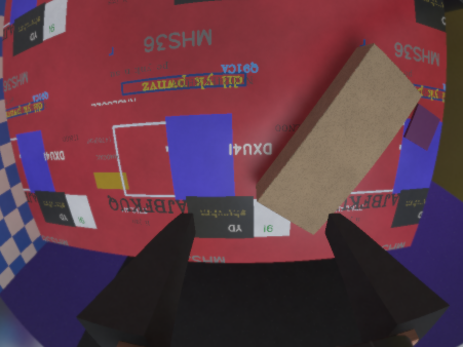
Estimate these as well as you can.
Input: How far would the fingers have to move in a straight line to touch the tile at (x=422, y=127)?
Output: About 28.8 cm from the tile at (x=422, y=127).
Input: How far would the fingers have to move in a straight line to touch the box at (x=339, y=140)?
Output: About 14.7 cm from the box at (x=339, y=140).
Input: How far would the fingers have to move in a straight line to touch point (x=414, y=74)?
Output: About 29.3 cm from point (x=414, y=74).
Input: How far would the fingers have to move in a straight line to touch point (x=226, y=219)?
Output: About 19.3 cm from point (x=226, y=219).
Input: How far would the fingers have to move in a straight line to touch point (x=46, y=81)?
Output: About 37.5 cm from point (x=46, y=81).
